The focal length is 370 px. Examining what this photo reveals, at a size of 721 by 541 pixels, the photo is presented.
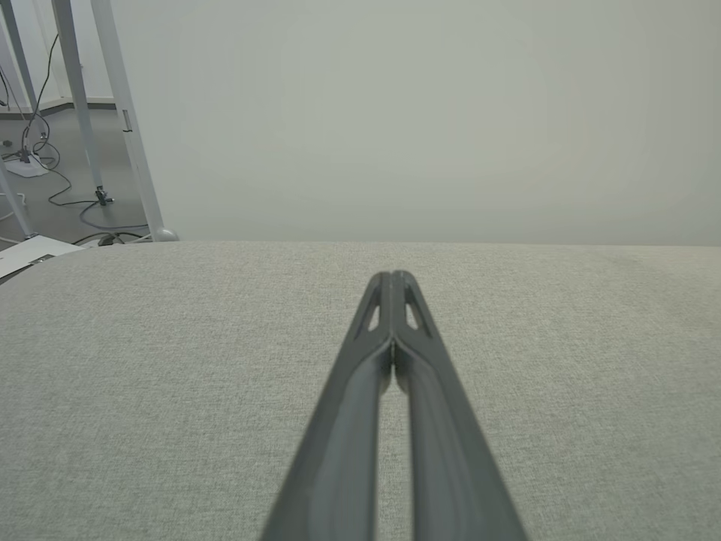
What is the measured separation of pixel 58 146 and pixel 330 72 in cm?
189.2

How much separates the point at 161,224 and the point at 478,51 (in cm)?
52.9

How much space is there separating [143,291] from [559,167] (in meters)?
0.576

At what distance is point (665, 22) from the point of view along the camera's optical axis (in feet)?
1.453

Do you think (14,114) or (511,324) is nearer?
(511,324)

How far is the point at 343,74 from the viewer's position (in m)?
0.475

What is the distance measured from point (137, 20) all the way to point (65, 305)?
350 millimetres

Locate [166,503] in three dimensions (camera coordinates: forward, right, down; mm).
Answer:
(189, -98, 117)

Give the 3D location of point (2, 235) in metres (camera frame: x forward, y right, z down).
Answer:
(1.048, -1.017, -0.099)

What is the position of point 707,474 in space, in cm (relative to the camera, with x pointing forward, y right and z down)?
(20.0, 20.4, 12.1)

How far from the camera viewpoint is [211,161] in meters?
0.535

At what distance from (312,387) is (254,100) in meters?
0.404

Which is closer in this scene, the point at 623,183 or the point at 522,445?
the point at 522,445

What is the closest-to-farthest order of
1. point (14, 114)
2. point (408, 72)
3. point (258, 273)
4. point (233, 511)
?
point (233, 511)
point (258, 273)
point (408, 72)
point (14, 114)

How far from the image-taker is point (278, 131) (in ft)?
1.683

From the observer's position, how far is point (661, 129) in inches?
20.54

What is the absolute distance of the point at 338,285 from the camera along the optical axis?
342 mm

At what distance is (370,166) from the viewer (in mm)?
544

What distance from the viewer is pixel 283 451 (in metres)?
0.211

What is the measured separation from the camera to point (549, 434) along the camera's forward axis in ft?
0.723

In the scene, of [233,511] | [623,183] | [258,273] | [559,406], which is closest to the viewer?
[233,511]

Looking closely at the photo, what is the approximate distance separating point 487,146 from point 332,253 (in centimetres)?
30.7

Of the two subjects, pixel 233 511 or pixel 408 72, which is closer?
pixel 233 511
